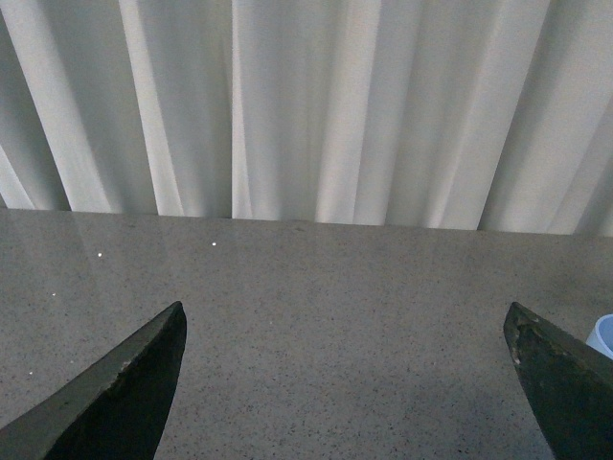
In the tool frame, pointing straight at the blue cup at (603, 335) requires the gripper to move down.
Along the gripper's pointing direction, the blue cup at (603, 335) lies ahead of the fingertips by 17.9cm.
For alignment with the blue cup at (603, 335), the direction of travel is right.
